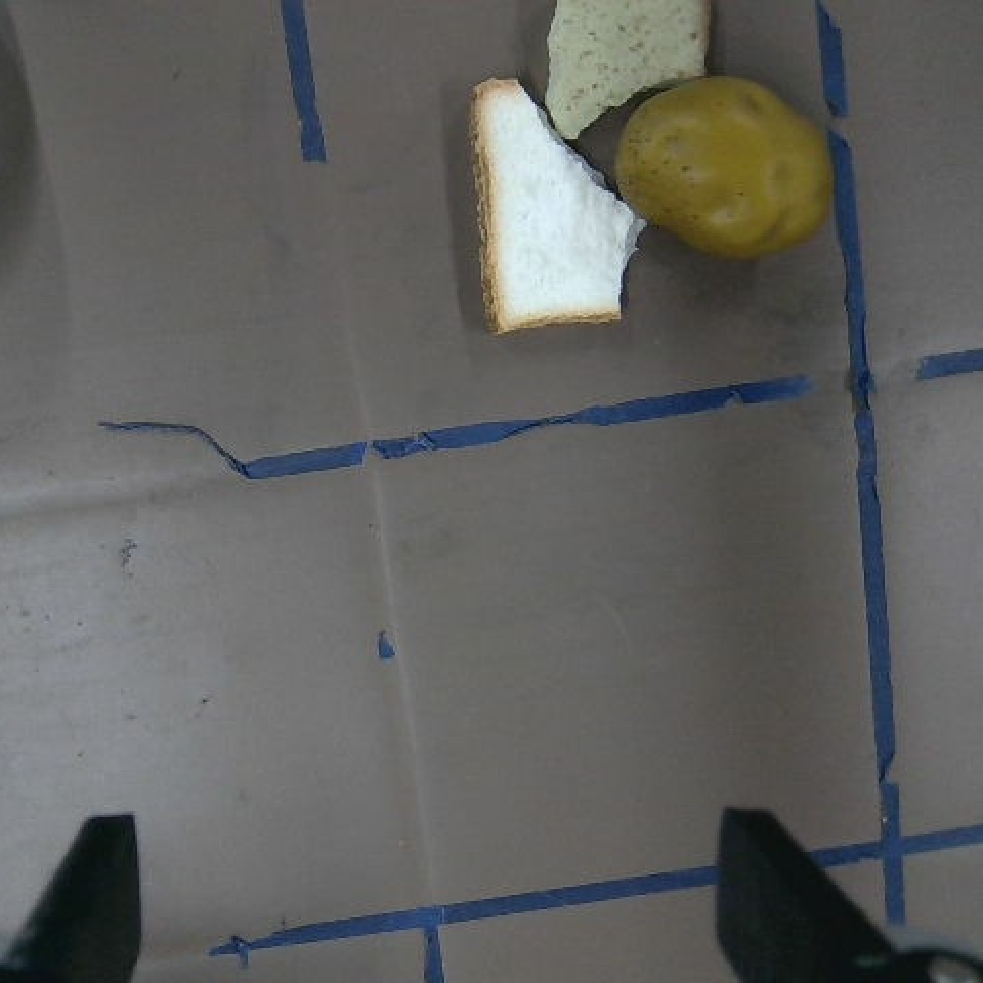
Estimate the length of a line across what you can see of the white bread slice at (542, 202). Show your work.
Physical size ≈ 6.1 cm
Opposite edges: (479, 208), (618, 197)
Size in the image = √((618 - 479)² + (208 - 197)²) = 139 px
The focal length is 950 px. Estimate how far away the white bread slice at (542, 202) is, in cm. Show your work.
Distance from the camera = focal length · physical size / size in the image = 950 · 6.1 / 139 = 41.7 cm
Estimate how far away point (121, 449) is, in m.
0.45
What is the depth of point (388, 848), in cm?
47.8
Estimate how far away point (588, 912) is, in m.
0.48
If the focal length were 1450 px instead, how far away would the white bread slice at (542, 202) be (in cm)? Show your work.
Distance from the camera = focal length · physical size / size in the image = 1450 · 6.1 / 139 = 63.6 cm
